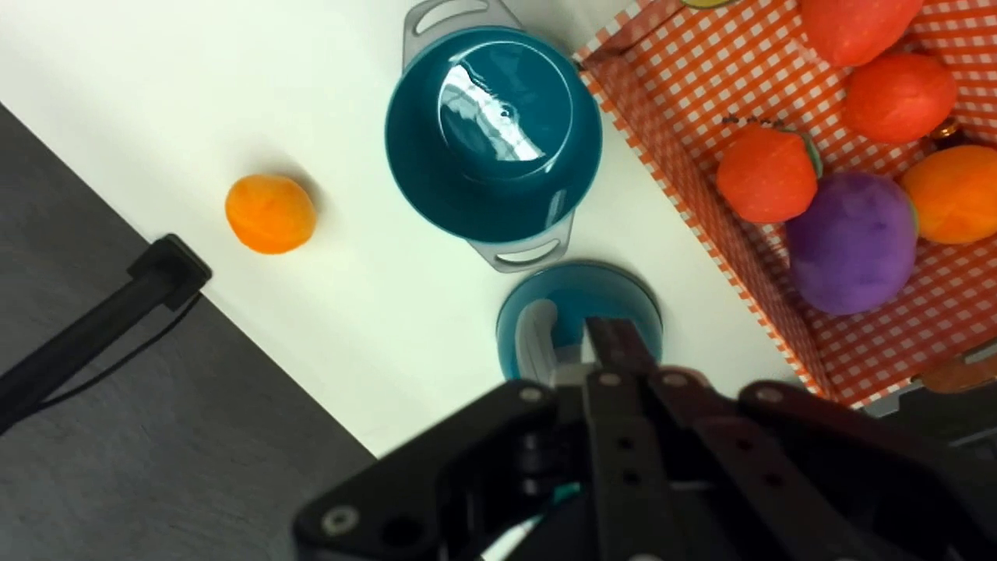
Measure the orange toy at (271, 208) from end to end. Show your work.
Physical size ~ 5.3 cm
Endpoints: (271, 174), (271, 255)
Size in the image = 255 - 174 = 81 px
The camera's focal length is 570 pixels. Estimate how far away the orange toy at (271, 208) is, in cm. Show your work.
Depth = focal length * physical size / size in the image = 570 * 5.3 / 81 = 37.3 cm
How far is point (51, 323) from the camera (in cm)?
85.6
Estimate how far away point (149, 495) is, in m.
0.83
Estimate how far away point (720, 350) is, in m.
0.44
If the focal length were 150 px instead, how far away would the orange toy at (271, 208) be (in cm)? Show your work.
Depth = focal length * physical size / size in the image = 150 * 5.3 / 81 = 9.8 cm
